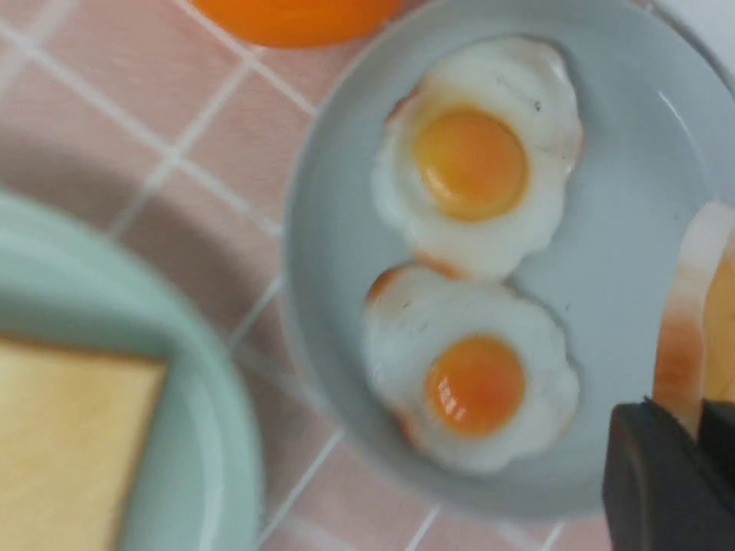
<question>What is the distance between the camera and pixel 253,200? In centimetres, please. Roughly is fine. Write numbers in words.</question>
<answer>Twenty-three centimetres.</answer>
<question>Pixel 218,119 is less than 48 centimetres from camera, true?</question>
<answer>Yes.</answer>
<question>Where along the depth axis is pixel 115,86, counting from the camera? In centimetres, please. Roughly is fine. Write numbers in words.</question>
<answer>Twenty-two centimetres.</answer>
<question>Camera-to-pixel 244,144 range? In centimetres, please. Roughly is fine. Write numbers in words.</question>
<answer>Twenty-three centimetres.</answer>
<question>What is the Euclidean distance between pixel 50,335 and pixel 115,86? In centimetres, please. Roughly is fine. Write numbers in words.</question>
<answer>Eight centimetres.</answer>
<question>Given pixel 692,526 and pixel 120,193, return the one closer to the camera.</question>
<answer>Pixel 692,526.</answer>
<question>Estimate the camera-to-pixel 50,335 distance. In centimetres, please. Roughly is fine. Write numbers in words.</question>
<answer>Twenty-one centimetres.</answer>
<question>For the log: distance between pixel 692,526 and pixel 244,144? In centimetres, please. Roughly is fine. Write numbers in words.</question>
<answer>Nineteen centimetres.</answer>
